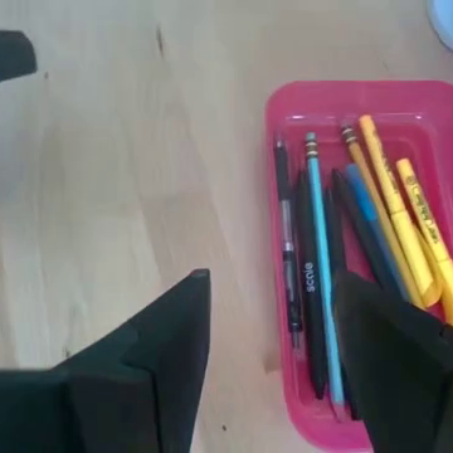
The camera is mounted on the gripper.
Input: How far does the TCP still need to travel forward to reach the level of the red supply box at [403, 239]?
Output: Close to 154mm.
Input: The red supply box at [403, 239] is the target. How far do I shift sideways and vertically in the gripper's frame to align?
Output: To line the gripper up with the red supply box at [403, 239] in its own frame, it should move 102mm to the right and 46mm down.
